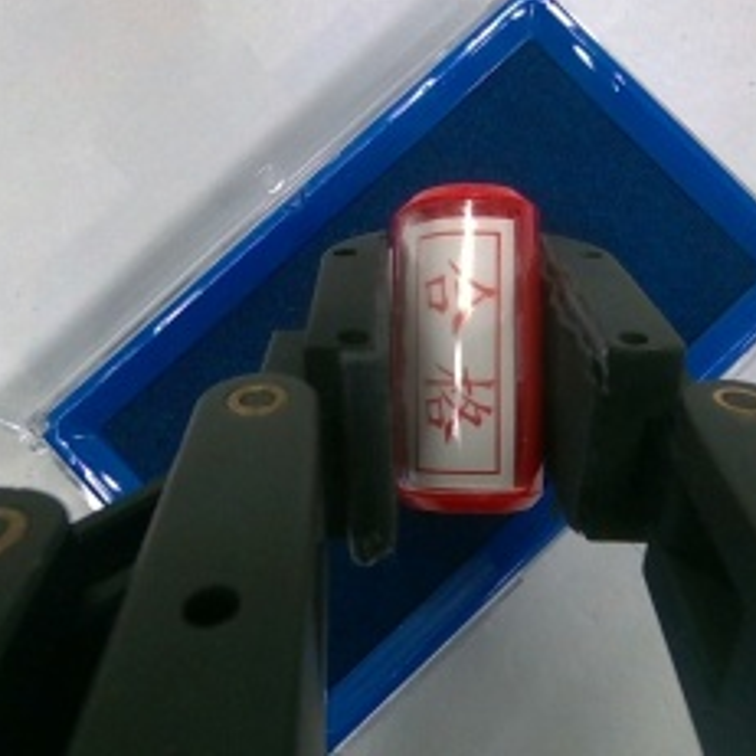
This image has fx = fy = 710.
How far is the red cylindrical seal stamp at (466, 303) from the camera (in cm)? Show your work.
True size ≈ 4.8 cm
Edge pixels: (466, 184), (466, 512)
Size in the image = 512 - 184 = 328 px
Distance from the camera = focal length · true size / size in the image = 710 · 4.8 / 328 = 10.4 cm
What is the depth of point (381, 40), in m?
0.157
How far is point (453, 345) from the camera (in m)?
0.102
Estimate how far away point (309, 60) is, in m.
0.157
